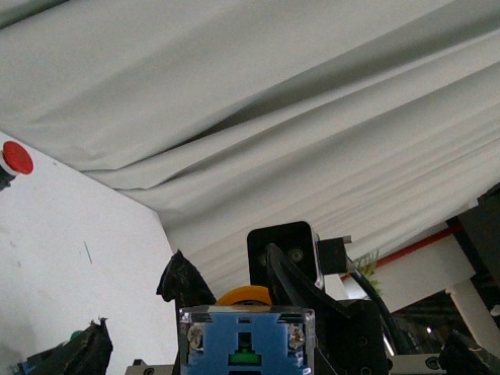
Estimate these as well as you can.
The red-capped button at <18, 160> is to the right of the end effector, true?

No

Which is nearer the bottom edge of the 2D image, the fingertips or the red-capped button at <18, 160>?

The fingertips are closer to the bottom edge than the red-capped button at <18, 160>.

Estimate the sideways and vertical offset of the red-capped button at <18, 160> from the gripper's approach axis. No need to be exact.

Move 0.23 metres left and 0.06 metres down.

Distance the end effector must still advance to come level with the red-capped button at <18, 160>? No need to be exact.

About 0.32 metres along the axis.

